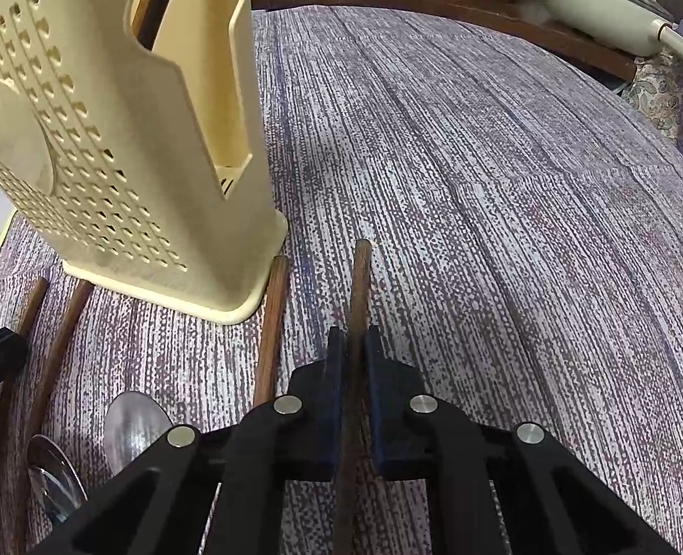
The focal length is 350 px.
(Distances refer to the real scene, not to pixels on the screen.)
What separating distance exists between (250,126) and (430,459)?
0.110 m

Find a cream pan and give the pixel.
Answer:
(603,3)

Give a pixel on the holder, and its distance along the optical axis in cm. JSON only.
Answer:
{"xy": [86, 122], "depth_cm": 5.6}

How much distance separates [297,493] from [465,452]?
0.225 ft

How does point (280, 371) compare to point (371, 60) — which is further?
point (371, 60)

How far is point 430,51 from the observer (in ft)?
0.938

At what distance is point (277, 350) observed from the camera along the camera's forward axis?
13.1 cm

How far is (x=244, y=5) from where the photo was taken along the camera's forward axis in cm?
7.5

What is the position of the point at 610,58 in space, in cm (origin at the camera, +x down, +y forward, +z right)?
(-36.3, 36.4, 46.0)

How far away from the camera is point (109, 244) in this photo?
110 mm

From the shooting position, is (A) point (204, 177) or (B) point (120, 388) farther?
(B) point (120, 388)

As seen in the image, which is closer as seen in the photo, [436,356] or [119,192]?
[119,192]

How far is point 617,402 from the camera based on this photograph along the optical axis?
106mm

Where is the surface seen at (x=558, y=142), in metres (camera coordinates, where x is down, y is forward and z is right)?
(-0.095, 0.200, 0.157)

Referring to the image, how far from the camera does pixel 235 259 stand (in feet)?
0.396

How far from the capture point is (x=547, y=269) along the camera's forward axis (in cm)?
14.5

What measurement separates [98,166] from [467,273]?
0.143 m

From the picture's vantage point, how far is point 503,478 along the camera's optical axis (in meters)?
0.062

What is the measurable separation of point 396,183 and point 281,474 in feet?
0.489
